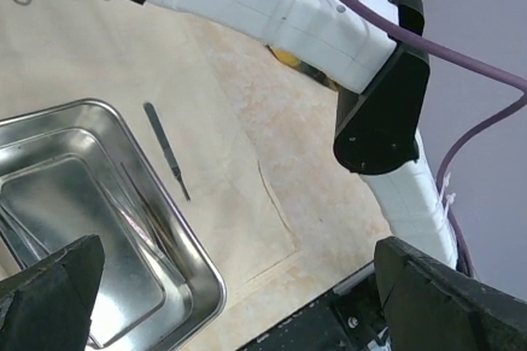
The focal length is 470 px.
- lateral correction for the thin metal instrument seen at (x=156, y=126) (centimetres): 9.6 left
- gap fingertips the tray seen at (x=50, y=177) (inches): 13.2
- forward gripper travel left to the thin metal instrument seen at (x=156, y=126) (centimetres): 32.0
